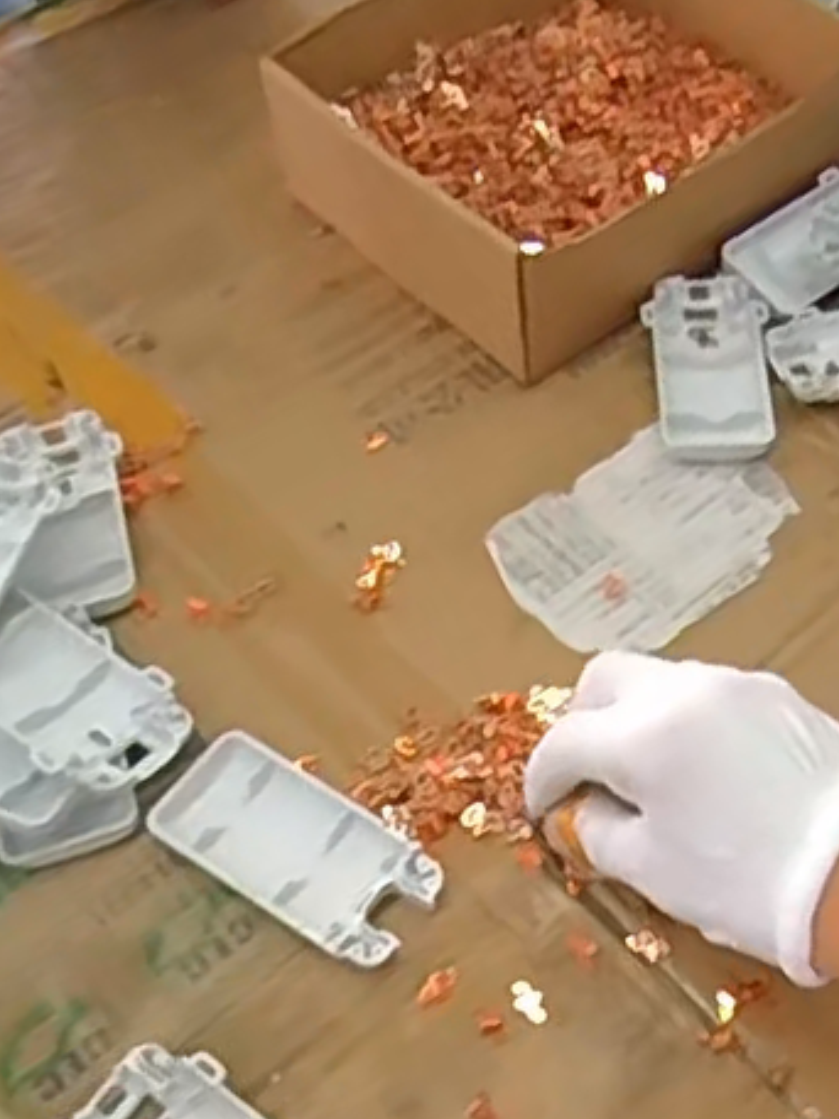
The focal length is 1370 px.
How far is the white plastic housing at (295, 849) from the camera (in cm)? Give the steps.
Edges: (163, 793), (400, 949)
Real span: about 9.6 cm
Span in pixels = sqrt((400 - 163)^2 + (949 - 793)^2) = 284 px
Distance = focal length * real span / span in pixels = 1370 * 9.6 / 284 = 46.3 cm
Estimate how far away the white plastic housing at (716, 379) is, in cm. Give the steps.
Edges: (703, 276), (719, 463)
Real span: about 8.0 cm
Span in pixels = sqrt((719 - 703)^2 + (463 - 276)^2) = 188 px
Distance = focal length * real span / span in pixels = 1370 * 8.0 / 188 = 58.3 cm
